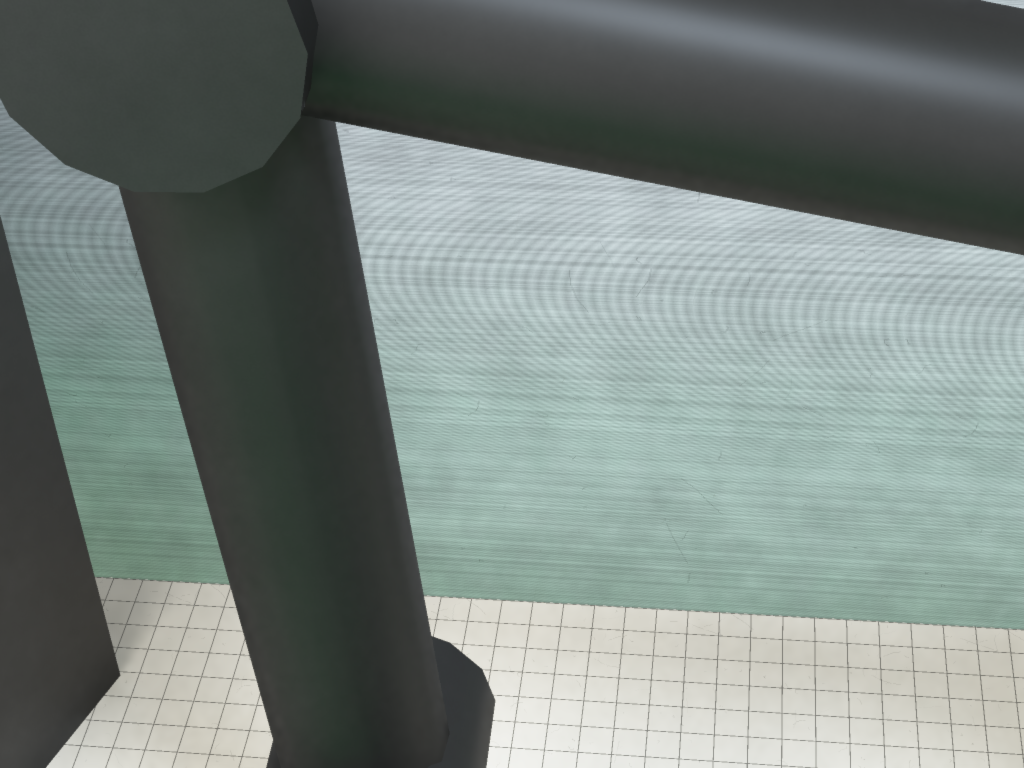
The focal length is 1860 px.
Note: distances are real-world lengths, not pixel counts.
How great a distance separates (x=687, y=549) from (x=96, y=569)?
491mm

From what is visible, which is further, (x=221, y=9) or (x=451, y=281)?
(x=451, y=281)

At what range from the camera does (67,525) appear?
43.64 inches

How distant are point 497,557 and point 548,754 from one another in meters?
0.348

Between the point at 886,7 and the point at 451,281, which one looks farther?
the point at 451,281

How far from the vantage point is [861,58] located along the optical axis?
58.8 cm

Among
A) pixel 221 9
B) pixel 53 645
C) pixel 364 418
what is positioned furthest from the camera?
pixel 53 645

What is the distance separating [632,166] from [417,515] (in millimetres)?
869

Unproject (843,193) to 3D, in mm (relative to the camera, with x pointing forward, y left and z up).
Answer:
(608, -108, 62)

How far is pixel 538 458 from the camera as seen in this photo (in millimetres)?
1405

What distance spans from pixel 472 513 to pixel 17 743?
0.442m

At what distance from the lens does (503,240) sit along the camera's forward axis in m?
1.280

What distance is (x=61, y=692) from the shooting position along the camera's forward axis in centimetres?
114.7

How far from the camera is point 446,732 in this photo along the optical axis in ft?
2.842

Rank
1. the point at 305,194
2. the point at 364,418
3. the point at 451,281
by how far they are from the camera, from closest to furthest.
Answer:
1. the point at 305,194
2. the point at 364,418
3. the point at 451,281

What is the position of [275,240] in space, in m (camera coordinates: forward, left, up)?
(0.650, 0.083, 0.050)

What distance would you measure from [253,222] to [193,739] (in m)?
0.602

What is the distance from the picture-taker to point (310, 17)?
58.1cm

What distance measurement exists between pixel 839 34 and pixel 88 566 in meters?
0.697

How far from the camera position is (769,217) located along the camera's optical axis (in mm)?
1242

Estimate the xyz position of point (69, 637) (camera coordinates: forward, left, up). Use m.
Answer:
(1.140, 0.271, -0.156)

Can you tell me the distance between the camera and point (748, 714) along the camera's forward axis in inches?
45.71

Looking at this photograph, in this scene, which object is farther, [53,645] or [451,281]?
[451,281]
